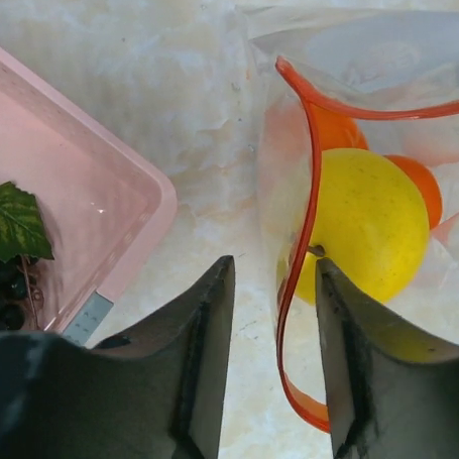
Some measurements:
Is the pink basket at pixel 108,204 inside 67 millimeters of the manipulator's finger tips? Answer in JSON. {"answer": false}
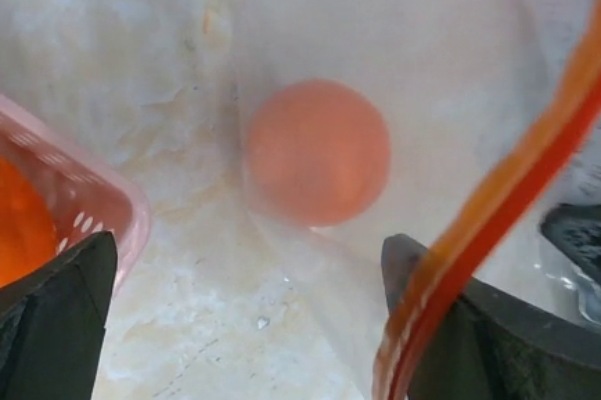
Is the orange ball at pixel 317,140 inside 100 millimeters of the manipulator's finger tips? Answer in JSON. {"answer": false}
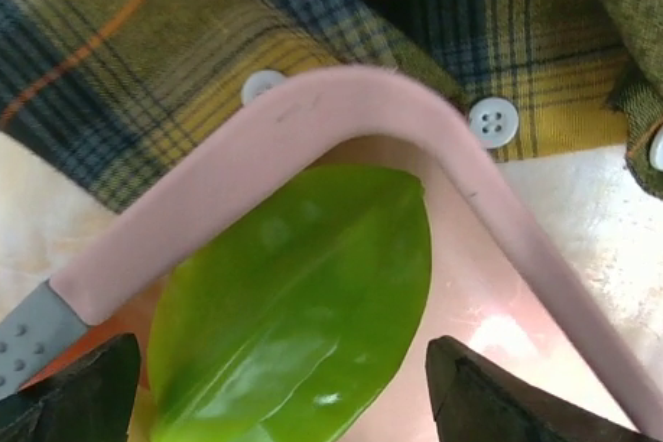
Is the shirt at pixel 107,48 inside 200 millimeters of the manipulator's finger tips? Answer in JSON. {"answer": true}
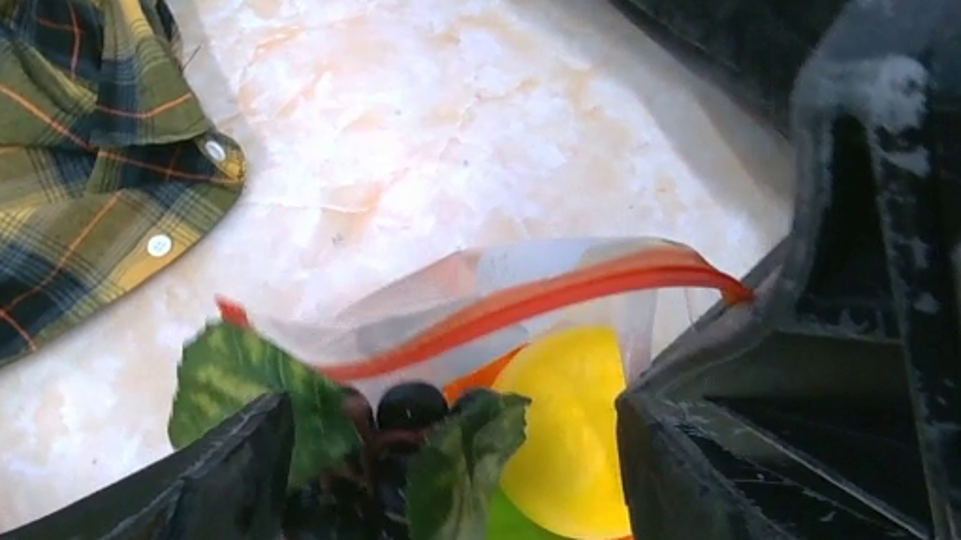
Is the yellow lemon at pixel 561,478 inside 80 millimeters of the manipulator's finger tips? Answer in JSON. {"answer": false}
